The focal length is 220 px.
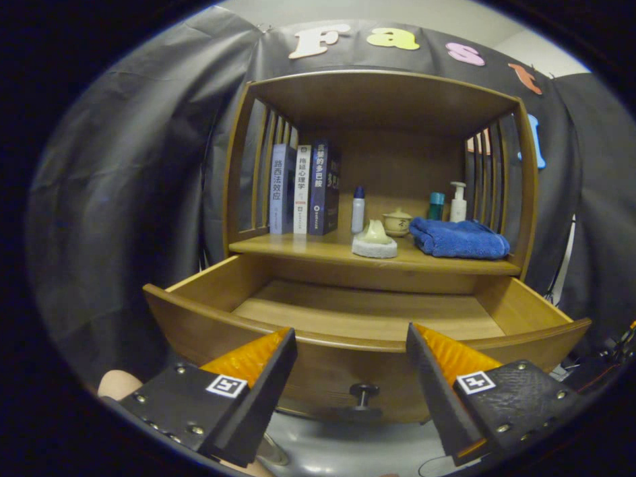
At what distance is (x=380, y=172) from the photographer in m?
0.635

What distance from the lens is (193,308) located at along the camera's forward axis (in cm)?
18.6

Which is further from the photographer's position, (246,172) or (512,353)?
(246,172)

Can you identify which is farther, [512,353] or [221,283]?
[221,283]

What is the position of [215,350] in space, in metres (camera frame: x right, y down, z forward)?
(-0.117, 0.133, 0.188)

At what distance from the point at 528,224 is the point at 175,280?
3.141 feet

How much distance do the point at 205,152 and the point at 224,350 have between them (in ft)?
2.519

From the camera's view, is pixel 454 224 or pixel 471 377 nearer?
pixel 471 377

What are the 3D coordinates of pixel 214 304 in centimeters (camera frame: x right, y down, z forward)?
(-17.2, 11.9, 31.6)

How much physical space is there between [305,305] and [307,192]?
0.307 meters

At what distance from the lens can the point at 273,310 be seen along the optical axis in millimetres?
383

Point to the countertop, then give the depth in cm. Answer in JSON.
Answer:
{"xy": [294, 246], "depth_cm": 40.5}

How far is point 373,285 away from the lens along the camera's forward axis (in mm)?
473

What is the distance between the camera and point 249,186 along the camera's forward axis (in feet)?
2.479

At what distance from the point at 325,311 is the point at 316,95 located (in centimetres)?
52.0

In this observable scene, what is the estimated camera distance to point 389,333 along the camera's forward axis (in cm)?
30.8

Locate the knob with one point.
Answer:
(362, 393)

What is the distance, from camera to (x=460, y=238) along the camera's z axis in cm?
32.9

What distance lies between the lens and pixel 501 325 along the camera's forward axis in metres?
0.265
